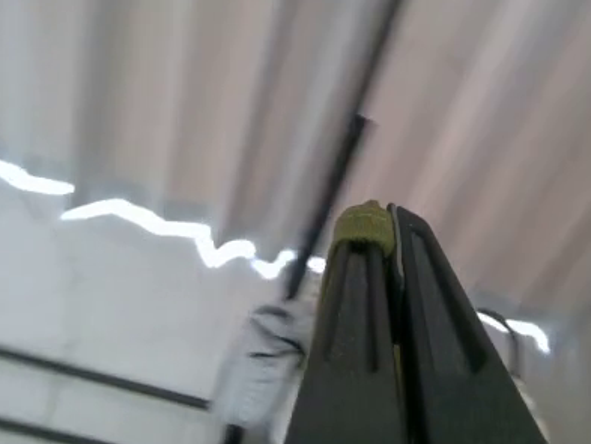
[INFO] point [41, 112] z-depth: 1.36 m
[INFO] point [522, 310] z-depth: 1.52 m
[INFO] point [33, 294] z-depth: 1.18 m
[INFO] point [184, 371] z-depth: 1.12 m
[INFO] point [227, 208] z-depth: 1.38 m
